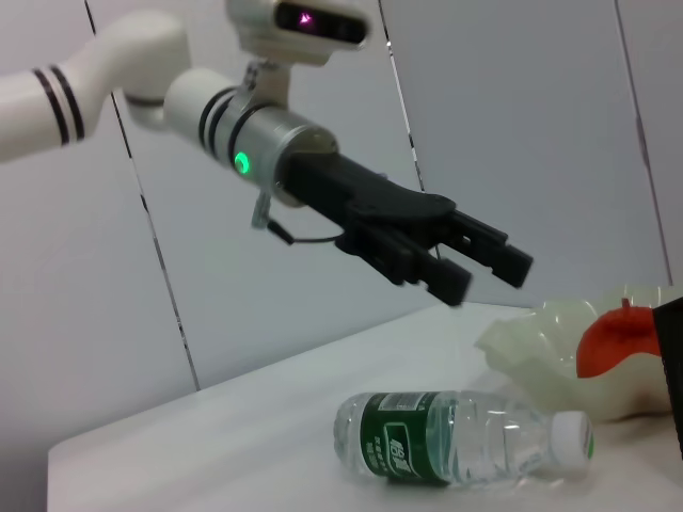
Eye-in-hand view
The bottle at (459,437) — depth? roughly 42.0 cm
Identify the one closer to the camera: the orange at (618,342) or the plate at (534,342). the orange
What's the camera depth reading for the surface at (434,461)? roughly 42.7 cm
In this image, which is closer: the surface at (610,118) or the surface at (260,495)? the surface at (260,495)
I wonder if the surface at (607,31) is further away from the camera than the surface at (294,290). Write 1 for yes and 0 for no. 0
For this photo, is the surface at (302,233) or the surface at (544,20) closer to the camera? the surface at (544,20)
distance from the surface at (610,118) to the plate at (534,342)? roughly 25.0 cm
